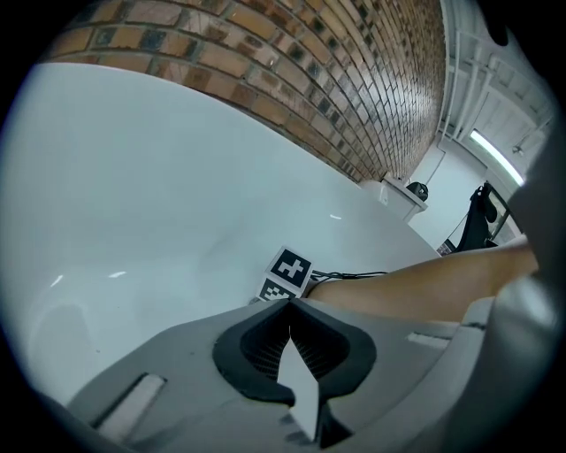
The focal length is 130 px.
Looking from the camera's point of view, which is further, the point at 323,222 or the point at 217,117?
the point at 323,222

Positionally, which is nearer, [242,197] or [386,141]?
[242,197]

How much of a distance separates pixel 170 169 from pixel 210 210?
0.134 m

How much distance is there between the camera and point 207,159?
24.4 cm

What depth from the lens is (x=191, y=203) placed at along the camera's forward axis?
0.889ft

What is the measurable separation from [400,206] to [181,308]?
1601 mm

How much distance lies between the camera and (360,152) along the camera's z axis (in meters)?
0.633

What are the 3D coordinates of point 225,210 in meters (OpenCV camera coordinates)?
(-0.158, -0.046, 0.334)

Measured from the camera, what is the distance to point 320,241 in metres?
0.473

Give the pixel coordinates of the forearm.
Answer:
(416, 287)

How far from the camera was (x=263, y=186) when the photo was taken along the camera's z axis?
360 mm

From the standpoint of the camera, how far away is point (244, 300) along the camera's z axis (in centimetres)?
37.8

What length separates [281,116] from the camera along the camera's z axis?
1.044 feet

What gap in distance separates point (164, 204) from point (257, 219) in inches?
9.81

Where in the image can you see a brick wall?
(292, 61)

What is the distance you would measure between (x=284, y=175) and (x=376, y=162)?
34.30 inches

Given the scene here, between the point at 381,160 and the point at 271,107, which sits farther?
the point at 381,160

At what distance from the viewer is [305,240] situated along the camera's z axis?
465mm

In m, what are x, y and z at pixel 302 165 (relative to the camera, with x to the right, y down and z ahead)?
(0.054, -0.185, 0.376)
